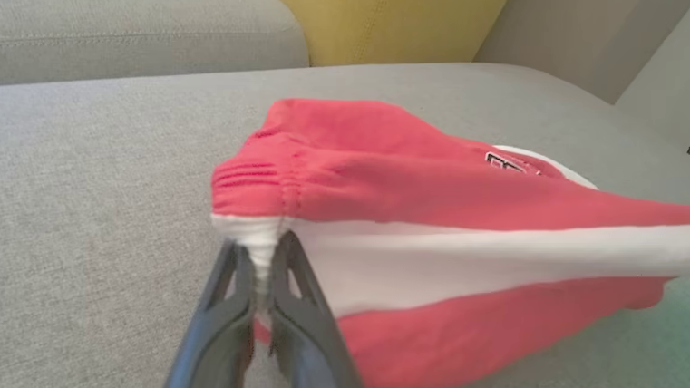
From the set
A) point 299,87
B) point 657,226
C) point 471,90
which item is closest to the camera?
point 657,226

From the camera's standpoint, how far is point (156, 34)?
0.464 m

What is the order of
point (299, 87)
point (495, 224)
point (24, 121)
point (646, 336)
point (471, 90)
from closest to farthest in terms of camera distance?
point (495, 224) < point (24, 121) < point (646, 336) < point (299, 87) < point (471, 90)

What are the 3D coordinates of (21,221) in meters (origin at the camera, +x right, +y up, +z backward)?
(-0.146, -0.012, -0.177)

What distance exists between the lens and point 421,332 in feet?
0.419

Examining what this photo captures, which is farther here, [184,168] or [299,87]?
[299,87]

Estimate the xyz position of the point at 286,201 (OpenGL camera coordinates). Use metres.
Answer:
(-0.013, -0.002, -0.097)

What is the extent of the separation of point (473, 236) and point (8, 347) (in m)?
0.161

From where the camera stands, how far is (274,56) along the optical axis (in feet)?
1.918

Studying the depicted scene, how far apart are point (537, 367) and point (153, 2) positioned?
0.498 metres

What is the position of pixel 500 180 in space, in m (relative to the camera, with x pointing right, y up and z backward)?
(0.046, 0.004, -0.145)

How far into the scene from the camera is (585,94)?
634 millimetres

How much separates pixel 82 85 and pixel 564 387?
13.78 inches

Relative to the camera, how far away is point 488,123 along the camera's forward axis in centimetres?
42.0

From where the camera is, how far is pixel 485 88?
0.506 metres

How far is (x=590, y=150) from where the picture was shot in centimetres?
45.8

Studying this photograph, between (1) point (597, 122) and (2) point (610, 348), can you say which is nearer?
(2) point (610, 348)

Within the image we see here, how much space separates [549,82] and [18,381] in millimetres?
653

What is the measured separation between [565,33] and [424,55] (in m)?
0.215

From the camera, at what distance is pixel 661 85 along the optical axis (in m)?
0.840

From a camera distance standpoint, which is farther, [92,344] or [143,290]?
[143,290]

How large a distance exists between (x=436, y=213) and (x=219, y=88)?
261mm

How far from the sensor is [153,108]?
0.939 ft
